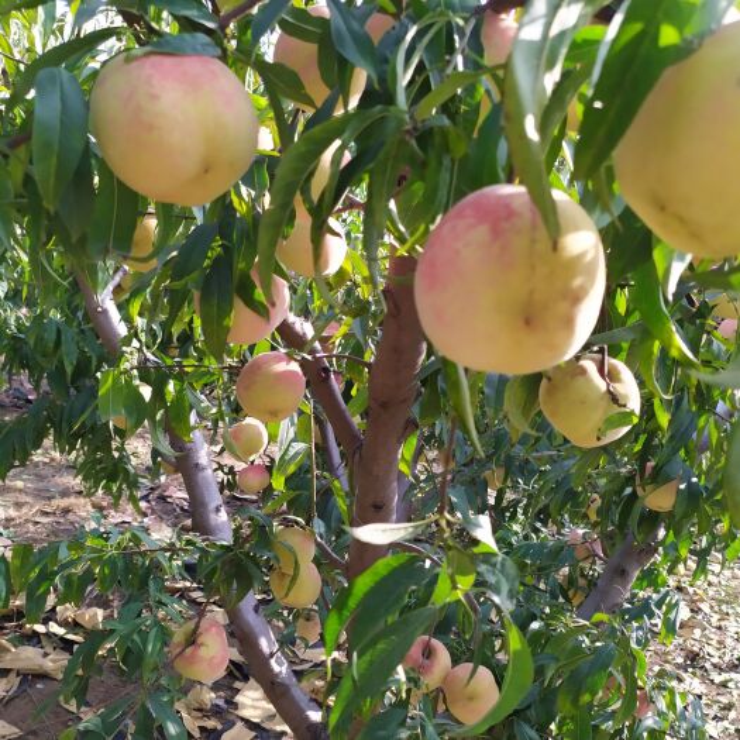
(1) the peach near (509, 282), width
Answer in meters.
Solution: roughly 0.078 meters
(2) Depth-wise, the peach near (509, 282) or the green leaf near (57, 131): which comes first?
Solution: The peach, by the look of it.
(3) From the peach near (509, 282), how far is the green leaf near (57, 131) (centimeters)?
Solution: Roughly 23.5 centimeters in a straight line.
